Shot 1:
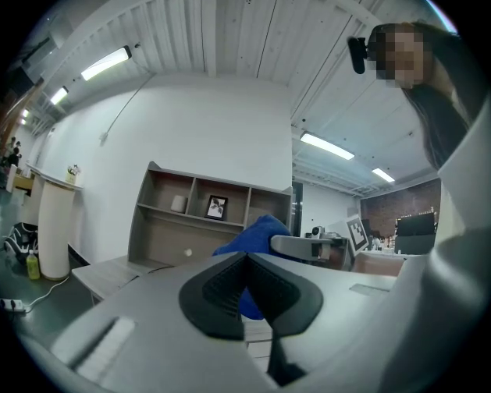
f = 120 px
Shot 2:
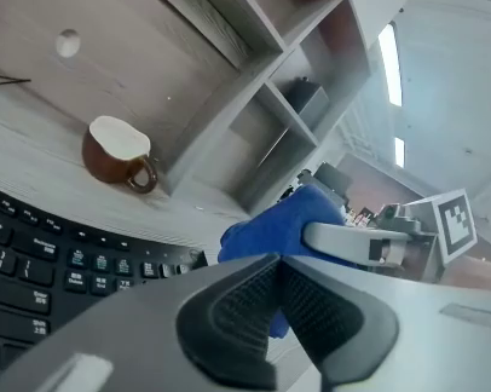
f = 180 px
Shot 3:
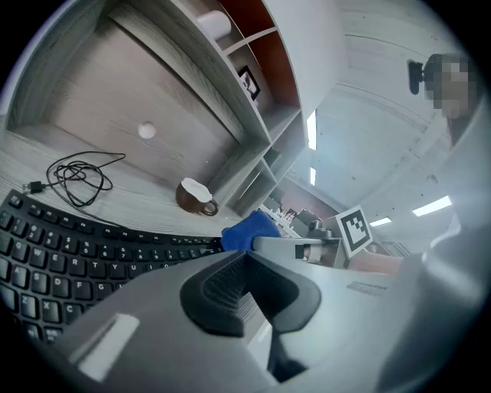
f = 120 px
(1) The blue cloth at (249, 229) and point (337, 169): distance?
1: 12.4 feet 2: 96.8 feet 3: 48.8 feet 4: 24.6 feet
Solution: 1: 12.4 feet
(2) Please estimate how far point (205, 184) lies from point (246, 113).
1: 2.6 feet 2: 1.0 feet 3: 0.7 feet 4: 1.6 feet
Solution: 2: 1.0 feet
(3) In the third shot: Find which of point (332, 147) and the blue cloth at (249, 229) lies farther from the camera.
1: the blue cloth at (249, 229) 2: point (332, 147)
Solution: 2: point (332, 147)
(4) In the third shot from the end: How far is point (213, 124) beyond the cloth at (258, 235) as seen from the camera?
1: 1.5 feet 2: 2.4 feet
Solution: 2: 2.4 feet
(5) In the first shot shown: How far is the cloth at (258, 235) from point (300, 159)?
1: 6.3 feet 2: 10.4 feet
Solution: 2: 10.4 feet
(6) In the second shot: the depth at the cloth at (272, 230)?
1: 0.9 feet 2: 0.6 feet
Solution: 2: 0.6 feet
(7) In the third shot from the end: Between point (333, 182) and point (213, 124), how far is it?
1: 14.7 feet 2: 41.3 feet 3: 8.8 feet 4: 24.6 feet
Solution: 1: 14.7 feet
